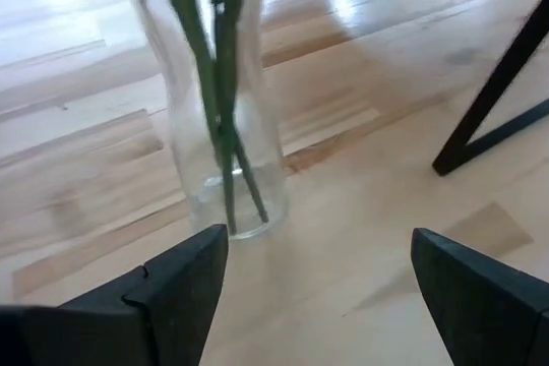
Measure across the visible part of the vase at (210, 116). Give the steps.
Actual span ~ 7.3 cm
Edge pixels: (169, 122), (269, 108)
Span in the image = sqrt((269 - 169)**2 + (122 - 108)**2) = 101 px
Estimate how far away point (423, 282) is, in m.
0.099
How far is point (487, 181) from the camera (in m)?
0.214
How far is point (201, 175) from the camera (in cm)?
21.0
